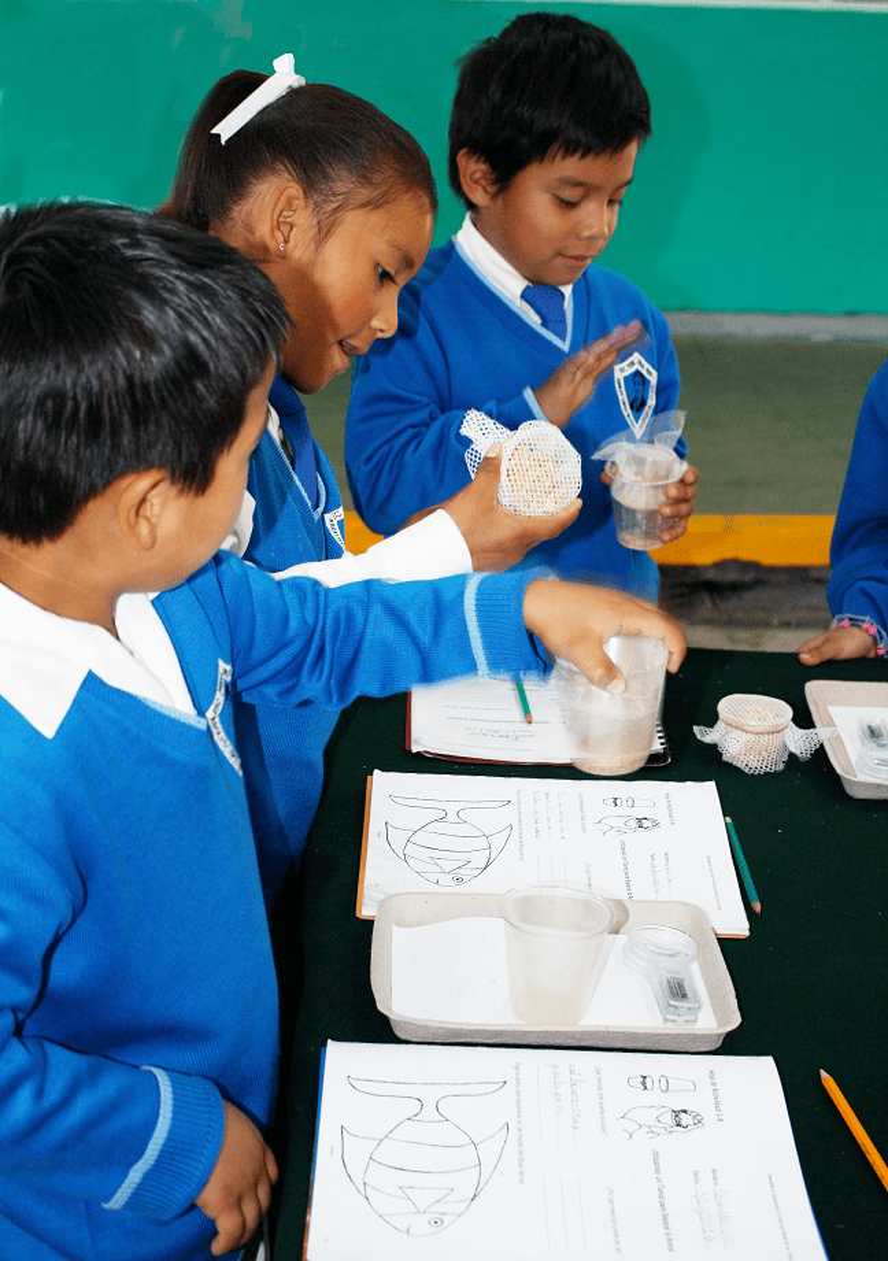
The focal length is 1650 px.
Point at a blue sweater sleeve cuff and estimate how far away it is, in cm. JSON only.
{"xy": [176, 1149], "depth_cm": 98.6}
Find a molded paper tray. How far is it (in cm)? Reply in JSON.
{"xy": [554, 1034], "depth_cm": 104.5}
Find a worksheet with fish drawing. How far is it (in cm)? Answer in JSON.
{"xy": [550, 839], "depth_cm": 122.9}
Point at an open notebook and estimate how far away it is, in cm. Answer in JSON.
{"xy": [495, 723], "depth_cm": 138.9}
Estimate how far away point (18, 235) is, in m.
0.931
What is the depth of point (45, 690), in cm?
95.6
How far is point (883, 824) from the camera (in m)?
1.274
